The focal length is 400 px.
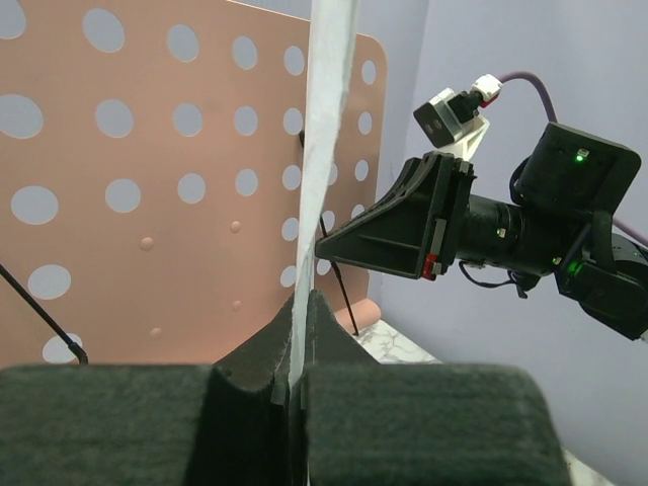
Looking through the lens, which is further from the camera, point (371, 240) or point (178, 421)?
point (371, 240)

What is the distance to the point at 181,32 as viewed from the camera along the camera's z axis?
0.23 m

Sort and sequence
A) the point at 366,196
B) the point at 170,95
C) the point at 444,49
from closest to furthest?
the point at 170,95 → the point at 366,196 → the point at 444,49

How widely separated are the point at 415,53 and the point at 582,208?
0.77m

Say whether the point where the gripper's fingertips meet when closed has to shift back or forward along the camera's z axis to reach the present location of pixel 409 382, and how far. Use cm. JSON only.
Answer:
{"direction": "back", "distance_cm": 11.7}

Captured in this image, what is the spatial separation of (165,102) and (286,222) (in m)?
0.13

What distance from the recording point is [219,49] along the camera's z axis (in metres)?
0.25

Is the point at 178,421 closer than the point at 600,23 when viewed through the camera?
Yes

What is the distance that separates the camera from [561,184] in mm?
290

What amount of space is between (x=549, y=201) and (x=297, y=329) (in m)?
0.27

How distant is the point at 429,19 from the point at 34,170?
0.93 meters

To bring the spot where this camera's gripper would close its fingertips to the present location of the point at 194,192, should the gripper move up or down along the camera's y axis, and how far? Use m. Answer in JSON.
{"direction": "up", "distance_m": 0.055}

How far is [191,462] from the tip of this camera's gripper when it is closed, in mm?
116

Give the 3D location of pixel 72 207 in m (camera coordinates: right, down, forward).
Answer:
(-0.138, -0.022, 0.213)

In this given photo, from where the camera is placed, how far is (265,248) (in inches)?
12.52

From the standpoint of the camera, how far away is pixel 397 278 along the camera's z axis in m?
1.12

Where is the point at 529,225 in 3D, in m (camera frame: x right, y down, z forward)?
(0.159, -0.018, 0.311)

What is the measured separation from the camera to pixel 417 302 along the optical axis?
3.516ft

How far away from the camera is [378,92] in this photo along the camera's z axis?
14.21 inches

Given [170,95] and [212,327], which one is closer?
[170,95]

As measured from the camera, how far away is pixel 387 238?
0.31 meters

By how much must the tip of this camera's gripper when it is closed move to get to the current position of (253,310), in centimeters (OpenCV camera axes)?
(-5.4, 3.2, 17.7)

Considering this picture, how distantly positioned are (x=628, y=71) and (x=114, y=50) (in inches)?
28.89

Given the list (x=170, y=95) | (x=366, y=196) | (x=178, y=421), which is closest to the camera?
(x=178, y=421)

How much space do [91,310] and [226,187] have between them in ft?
0.37

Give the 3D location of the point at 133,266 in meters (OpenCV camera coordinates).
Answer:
(-0.121, 0.012, 0.245)

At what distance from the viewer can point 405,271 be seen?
31.2 cm
